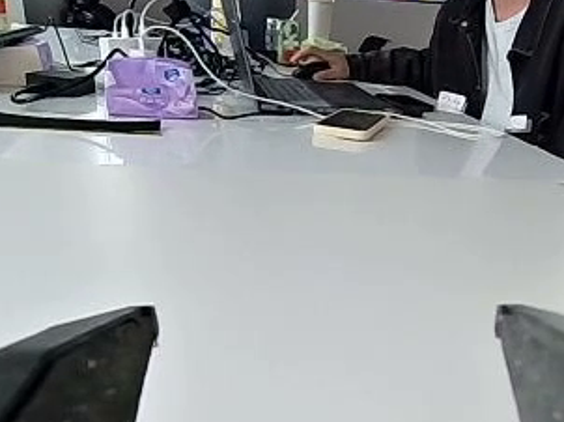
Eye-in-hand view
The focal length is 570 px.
Operator: Could you figure out which of the spot at column 436, row 86 and the spot at column 318, row 374 is farther away?
a. the spot at column 318, row 374
b. the spot at column 436, row 86
Robot: b.
Operator: How far does the spot at column 213, row 385 lie from the point of view of this shot?
a. 0.505 metres
b. 0.247 metres
c. 2.104 metres
d. 1.031 metres
Robot: b.
Operator: Identify whichever of the spot at column 56, row 53 and the spot at column 363, row 325 lies farther from the camera.
a. the spot at column 363, row 325
b. the spot at column 56, row 53
Robot: b.
Operator: Which sits further from the lens, the spot at column 322, row 232 or the spot at column 296, row 81?
a. the spot at column 296, row 81
b. the spot at column 322, row 232
Robot: a.
